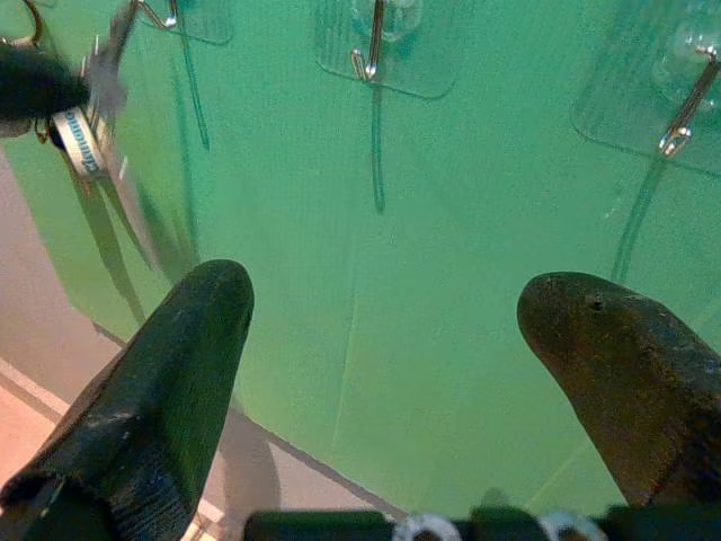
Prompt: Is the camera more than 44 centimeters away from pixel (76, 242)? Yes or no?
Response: No

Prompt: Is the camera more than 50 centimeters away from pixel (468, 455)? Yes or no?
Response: No

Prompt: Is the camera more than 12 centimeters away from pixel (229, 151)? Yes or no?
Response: Yes

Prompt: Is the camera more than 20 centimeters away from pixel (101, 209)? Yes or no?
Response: Yes

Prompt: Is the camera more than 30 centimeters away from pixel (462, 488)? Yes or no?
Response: No

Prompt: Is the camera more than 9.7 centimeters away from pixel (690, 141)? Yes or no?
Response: Yes

